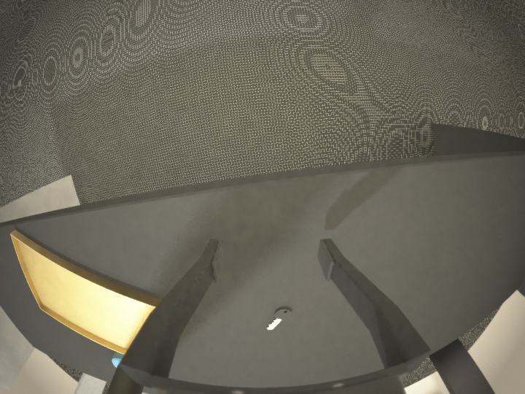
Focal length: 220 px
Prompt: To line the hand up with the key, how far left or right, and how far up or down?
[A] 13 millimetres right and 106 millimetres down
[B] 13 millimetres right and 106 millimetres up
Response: [A]

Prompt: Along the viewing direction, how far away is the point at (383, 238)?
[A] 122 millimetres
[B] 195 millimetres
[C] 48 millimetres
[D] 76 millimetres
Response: [B]

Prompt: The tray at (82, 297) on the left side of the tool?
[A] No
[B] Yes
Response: [B]

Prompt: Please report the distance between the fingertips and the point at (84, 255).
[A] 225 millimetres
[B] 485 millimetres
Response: [A]

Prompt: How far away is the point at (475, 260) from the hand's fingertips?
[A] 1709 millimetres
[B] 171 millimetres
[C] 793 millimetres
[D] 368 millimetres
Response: [D]

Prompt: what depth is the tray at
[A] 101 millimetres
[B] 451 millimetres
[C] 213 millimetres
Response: [C]

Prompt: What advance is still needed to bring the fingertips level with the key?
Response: 17 millimetres

